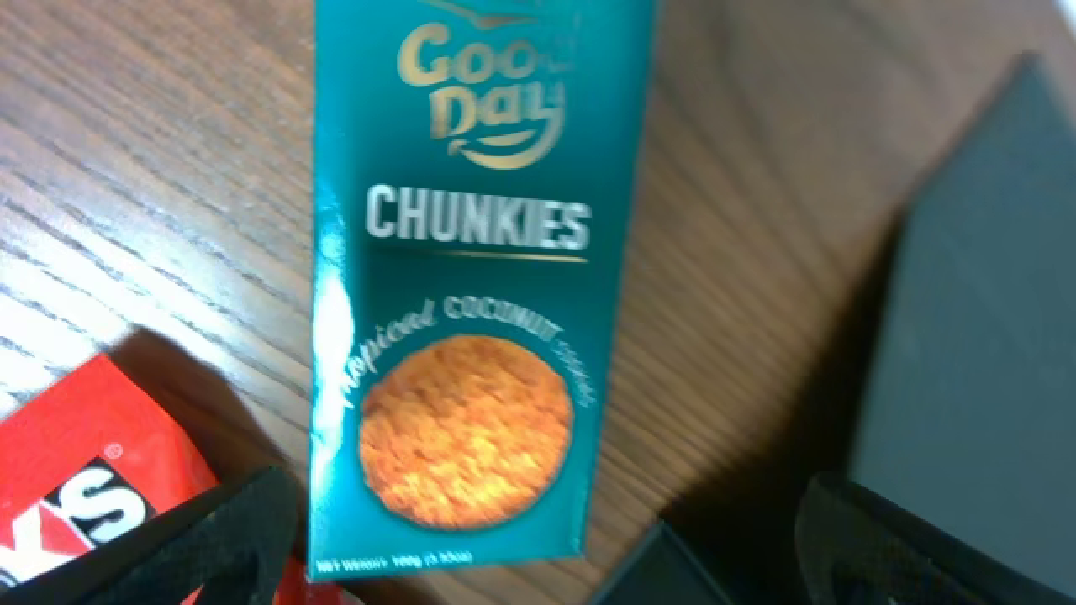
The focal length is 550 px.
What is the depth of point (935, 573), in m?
0.063
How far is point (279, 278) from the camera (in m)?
0.163
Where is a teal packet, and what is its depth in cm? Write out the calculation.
Pixel: (483, 91)
Edge pixels: (314, 287), (617, 291)
Size in pixels = sqrt((617 - 314)^2 + (291 - 287)^2) = 303 px
Physical size: about 7.6 cm
Distance from the camera = focal length * physical size / size in pixels = 550 * 7.6 / 303 = 13.8 cm
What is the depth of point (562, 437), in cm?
15.4
